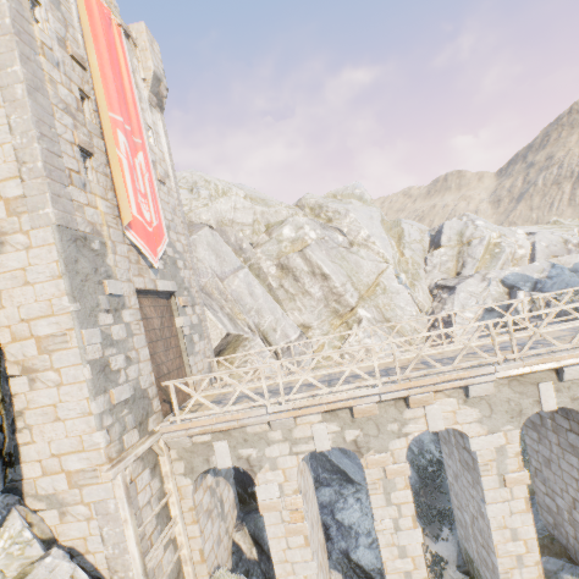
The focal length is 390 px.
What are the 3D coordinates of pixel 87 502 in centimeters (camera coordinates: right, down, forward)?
(-440, 467, 829)

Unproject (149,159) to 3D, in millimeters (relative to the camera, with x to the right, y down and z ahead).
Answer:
(-5071, -4671, 14731)

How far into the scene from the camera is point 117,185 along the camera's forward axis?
11379mm

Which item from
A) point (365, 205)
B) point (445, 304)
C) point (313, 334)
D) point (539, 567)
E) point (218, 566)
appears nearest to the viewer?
point (539, 567)

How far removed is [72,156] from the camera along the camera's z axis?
9824mm

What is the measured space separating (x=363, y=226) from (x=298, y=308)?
32.1ft

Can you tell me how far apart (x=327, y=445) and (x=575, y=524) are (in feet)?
27.2

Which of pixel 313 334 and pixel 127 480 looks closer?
pixel 127 480

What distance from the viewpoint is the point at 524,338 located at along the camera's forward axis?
12.7 meters

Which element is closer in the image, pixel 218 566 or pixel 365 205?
pixel 218 566

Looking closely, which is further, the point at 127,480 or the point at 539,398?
the point at 539,398

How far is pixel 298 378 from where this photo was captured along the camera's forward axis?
45.5 feet

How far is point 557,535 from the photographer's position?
490 inches

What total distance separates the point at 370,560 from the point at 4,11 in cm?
1917

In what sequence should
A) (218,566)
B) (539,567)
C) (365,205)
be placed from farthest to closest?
(365,205), (218,566), (539,567)

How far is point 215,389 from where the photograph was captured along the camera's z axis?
14.8 metres

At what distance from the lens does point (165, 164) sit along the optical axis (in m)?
16.7

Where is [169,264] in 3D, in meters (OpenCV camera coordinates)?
(-4.39, -0.86, 14.52)

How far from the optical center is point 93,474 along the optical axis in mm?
8298

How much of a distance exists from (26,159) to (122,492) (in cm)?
739

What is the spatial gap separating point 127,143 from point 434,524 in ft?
61.7

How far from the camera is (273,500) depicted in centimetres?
1038

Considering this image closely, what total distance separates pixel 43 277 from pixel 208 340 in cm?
895
